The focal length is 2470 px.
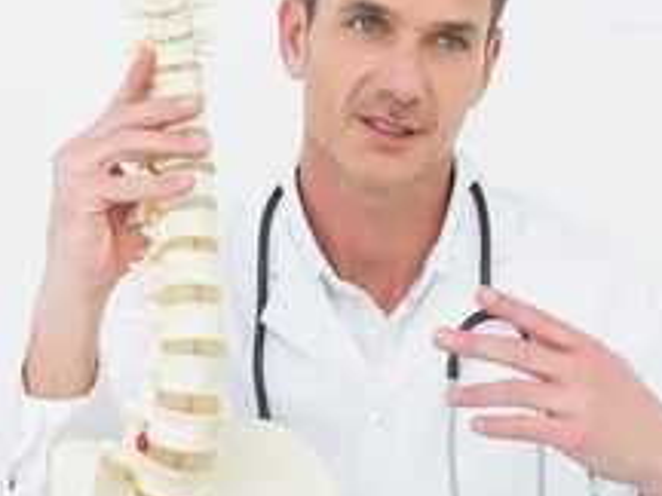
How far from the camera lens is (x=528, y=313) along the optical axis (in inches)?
88.7

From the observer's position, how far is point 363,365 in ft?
9.08

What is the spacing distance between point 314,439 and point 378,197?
28cm

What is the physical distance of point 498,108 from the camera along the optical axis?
3.89m

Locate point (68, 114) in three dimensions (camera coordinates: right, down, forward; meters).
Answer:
(-0.42, -0.22, 4.06)

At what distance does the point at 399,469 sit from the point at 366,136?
0.37 metres

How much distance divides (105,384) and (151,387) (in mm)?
213

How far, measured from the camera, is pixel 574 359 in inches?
87.7

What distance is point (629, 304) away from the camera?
114 inches

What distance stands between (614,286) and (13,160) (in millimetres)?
1472

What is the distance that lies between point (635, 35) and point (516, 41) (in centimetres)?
19

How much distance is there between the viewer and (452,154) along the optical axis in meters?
2.89

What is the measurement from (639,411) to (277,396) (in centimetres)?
62

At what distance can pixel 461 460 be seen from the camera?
2.74 m

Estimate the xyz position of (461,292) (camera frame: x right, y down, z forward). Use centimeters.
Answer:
(15, 5, 284)

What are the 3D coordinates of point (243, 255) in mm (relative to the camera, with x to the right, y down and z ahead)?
(-101, 9, 2878)

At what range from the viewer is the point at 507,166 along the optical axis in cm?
388

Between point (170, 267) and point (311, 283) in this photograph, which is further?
point (311, 283)

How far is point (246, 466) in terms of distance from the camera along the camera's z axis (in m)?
2.29
